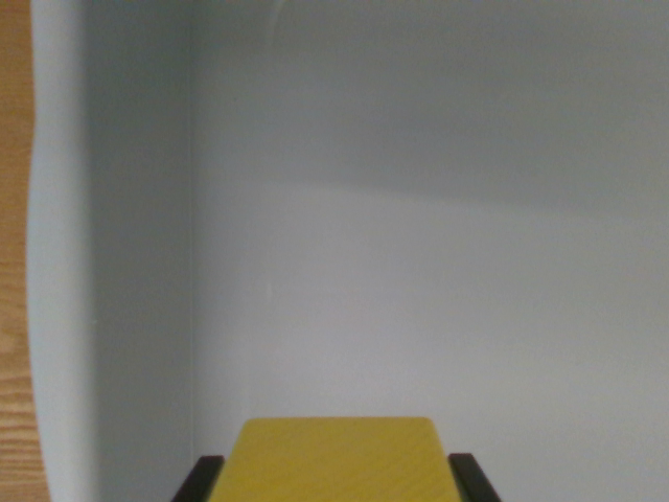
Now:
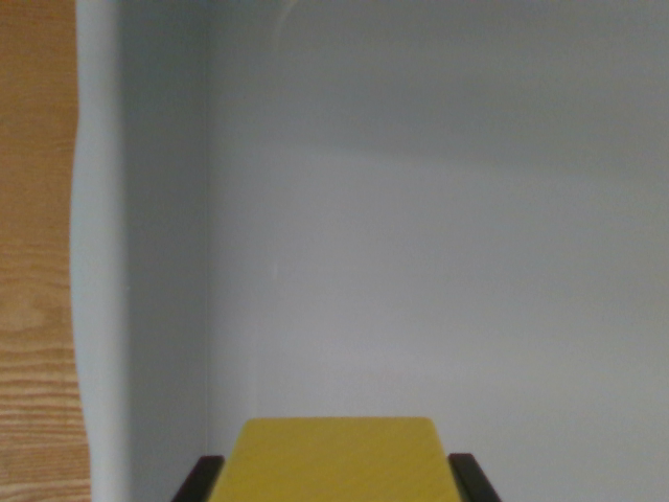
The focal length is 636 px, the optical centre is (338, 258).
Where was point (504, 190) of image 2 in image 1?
[524, 203]
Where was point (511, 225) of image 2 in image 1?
[532, 241]
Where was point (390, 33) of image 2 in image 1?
[398, 28]
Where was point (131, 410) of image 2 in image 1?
[100, 463]
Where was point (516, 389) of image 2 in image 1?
[538, 422]
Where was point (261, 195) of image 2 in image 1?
[254, 207]
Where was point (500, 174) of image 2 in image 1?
[520, 184]
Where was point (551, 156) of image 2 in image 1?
[577, 164]
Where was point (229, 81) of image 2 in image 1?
[218, 81]
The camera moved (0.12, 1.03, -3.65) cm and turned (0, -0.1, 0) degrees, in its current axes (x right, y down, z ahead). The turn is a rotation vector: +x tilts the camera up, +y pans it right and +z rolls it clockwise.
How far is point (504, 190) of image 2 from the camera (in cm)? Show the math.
Same point in image 1: (524, 203)
Lens distortion: small
Corrected for the turn = (524, 203) rotated by (0, 0.1, 0) degrees = (525, 203)
Shift in x = 525 - 504 = 21 px
Pixels from centre = 525 - 338 = 187 px
Depth = (focal length * move right - pixels from centre * move ahead) / shift = (636 * 0.12 - 187 * (-3.65)) / 21 = (76.32 - (-682.55)) / 21 = 758.87 / 21 = 36.1 cm
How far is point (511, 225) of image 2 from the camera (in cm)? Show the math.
Same point in image 1: (532, 241)
Lens distortion: small
Corrected for the turn = (532, 241) rotated by (0, 0.1, 0) degrees = (533, 241)
Shift in x = 533 - 511 = 22 px
Pixels from centre = 533 - 338 = 195 px
Depth = (focal length * move right - pixels from centre * move ahead) / shift = (636 * 0.12 - 195 * (-3.65)) / 22 = (76.32 - (-711.75)) / 22 = 788.07 / 22 = 35.8 cm
